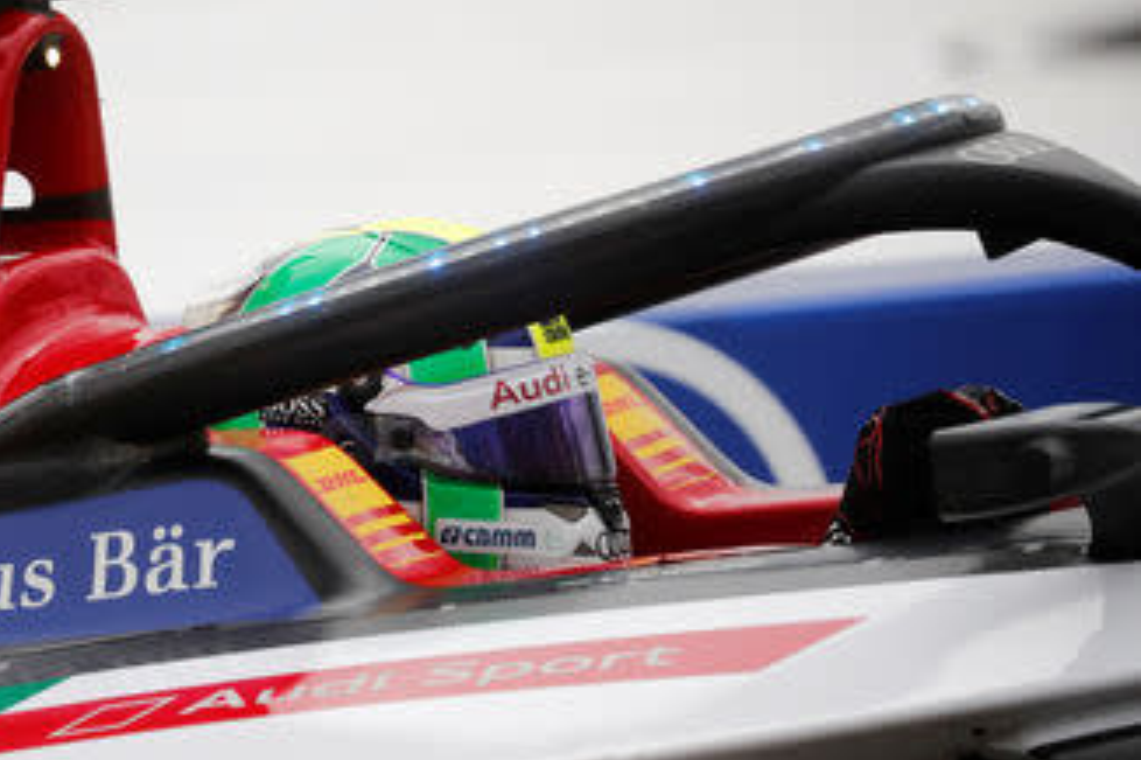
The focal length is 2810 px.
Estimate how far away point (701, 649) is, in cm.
169.0
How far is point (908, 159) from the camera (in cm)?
175.1
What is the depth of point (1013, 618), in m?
1.65
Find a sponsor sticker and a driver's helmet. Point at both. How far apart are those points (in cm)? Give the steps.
Sponsor sticker: pixel (390, 688), depth ≈ 171.3 cm
Driver's helmet: pixel (460, 418), depth ≈ 207.3 cm
Offset across the image ≈ 16.6 cm
Depth offset = 207.3 − 171.3 = 36.0 cm
Total distance = √(offset across the image² + depth offset²) = √(16.6² + 36.0²) = 39.6 cm
